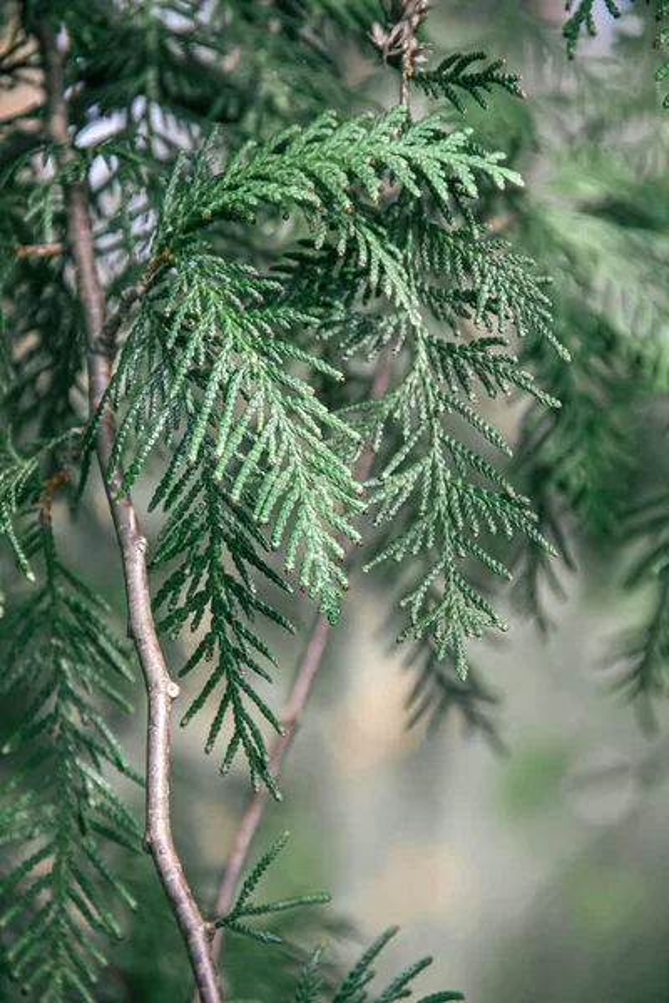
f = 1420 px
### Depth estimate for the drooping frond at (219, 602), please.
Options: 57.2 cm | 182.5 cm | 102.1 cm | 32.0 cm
32.0 cm

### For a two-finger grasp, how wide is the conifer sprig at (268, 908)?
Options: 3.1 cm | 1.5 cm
1.5 cm

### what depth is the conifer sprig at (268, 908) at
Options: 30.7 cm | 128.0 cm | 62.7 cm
30.7 cm

